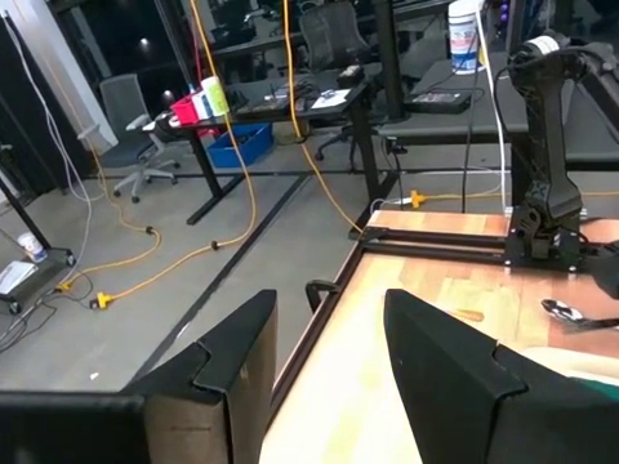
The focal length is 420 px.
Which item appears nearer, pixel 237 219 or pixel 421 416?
pixel 421 416

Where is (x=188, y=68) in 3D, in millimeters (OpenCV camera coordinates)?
(-1078, -1452, 3651)

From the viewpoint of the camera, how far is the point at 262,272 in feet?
8.290

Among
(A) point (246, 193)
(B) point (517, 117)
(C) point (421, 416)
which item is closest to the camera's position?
(C) point (421, 416)

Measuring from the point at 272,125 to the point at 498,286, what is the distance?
347.0 cm

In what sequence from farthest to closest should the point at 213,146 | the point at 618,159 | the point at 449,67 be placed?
the point at 213,146 > the point at 449,67 > the point at 618,159

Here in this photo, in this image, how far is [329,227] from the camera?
2.741m

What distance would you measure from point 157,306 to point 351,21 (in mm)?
2509

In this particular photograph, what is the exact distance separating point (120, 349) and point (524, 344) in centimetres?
214.6

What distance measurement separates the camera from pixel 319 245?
260.8 cm

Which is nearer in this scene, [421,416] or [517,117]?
[421,416]

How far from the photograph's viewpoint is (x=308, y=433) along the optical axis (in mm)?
663

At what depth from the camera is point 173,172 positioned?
4.178m

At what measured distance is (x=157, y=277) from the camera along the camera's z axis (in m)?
2.765

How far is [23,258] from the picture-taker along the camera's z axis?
3.176m

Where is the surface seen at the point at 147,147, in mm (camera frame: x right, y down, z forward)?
(-1621, -844, 4070)

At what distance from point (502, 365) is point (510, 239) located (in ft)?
2.970

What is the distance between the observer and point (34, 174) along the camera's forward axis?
4.403 metres

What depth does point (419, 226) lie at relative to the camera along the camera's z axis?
3.377 feet

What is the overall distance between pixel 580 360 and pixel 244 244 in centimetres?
234.1

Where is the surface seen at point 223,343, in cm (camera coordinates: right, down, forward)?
(-1.5, 2.0, 7.3)

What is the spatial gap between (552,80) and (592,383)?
449mm

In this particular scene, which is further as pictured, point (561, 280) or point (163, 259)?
point (163, 259)
